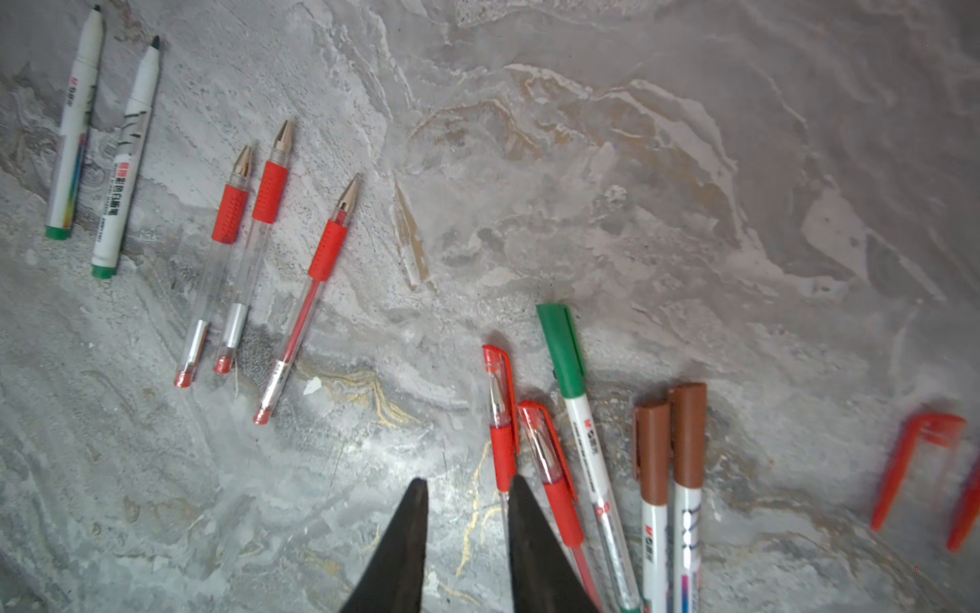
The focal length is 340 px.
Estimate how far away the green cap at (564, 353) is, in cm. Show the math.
Real size ≈ 4.1 cm
Edge pixels: (550, 303), (577, 397)
Apparent size = √((577 - 550)² + (397 - 303)²) = 98 px
Depth = focal length × real size / apparent size = 340 × 4.1 / 98 = 14.2 cm
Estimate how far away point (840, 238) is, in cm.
14.0
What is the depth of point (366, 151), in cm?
17.7
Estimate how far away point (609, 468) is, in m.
0.16
